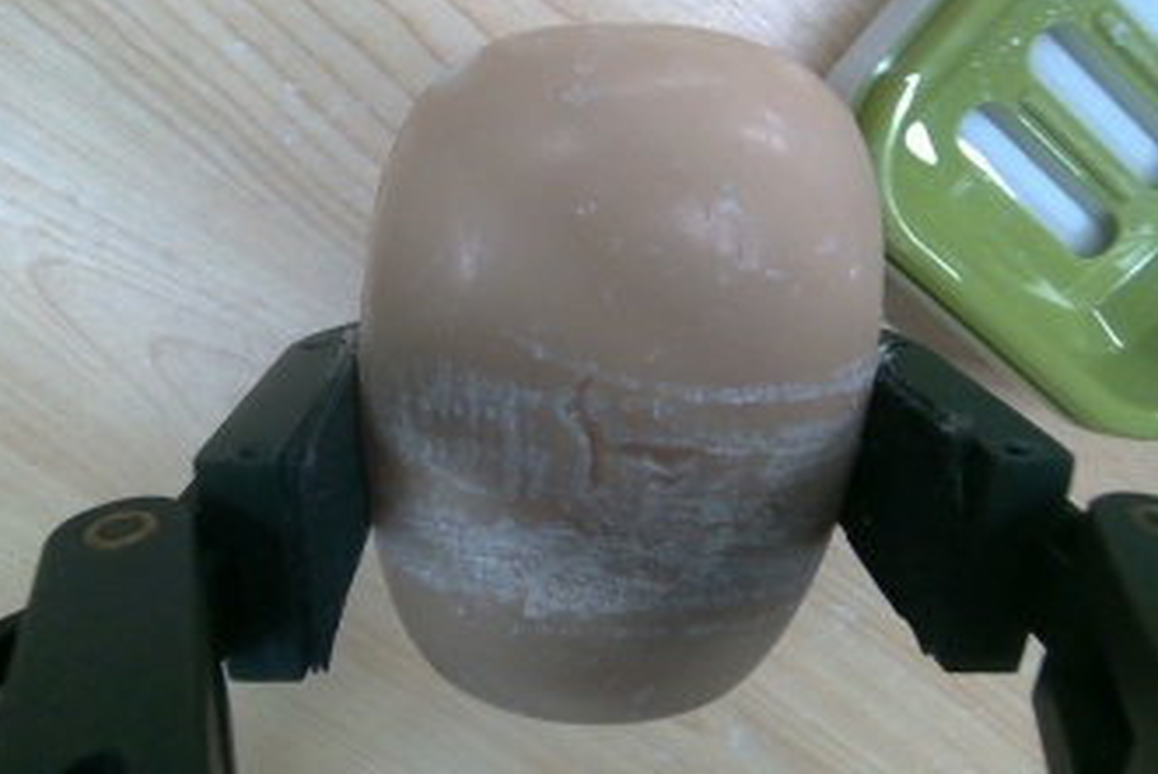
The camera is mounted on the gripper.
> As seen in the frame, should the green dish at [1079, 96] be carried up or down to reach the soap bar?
down
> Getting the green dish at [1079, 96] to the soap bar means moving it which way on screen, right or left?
left
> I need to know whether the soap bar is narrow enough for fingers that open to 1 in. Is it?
No.
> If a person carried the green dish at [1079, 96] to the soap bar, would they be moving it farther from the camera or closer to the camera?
closer
